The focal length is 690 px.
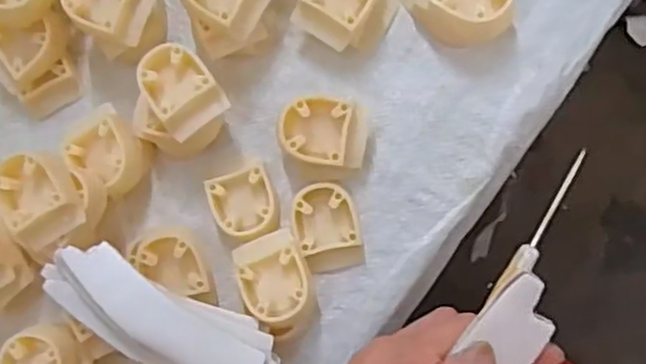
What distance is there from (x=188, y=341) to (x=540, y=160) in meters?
0.889

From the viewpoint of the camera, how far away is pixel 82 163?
1.595 feet

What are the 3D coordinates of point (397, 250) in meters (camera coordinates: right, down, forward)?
(0.052, 0.049, 0.495)

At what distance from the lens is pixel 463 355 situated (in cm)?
28.0

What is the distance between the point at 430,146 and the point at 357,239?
0.086 metres

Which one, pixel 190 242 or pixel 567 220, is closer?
pixel 190 242

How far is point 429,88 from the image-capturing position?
0.505 meters

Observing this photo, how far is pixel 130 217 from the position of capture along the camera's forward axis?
51.5 cm

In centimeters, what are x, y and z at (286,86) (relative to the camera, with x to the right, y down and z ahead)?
(-2.9, -7.1, 51.4)

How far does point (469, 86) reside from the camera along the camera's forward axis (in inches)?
19.77

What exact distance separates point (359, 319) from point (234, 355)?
0.327 ft

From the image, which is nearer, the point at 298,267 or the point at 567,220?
the point at 298,267

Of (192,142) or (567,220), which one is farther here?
(567,220)

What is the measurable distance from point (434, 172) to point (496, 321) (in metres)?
0.226

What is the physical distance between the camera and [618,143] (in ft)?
3.901

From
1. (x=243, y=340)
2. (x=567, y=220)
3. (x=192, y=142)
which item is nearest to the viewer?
(x=243, y=340)

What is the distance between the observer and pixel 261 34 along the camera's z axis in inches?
19.51

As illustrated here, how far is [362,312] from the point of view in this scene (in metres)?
0.491

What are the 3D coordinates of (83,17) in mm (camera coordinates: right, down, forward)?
(-172, -117, 480)

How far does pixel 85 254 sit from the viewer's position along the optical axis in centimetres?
43.5

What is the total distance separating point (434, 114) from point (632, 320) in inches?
34.60

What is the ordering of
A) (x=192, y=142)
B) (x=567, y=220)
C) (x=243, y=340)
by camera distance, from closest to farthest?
(x=243, y=340) → (x=192, y=142) → (x=567, y=220)

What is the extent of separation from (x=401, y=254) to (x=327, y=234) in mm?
55
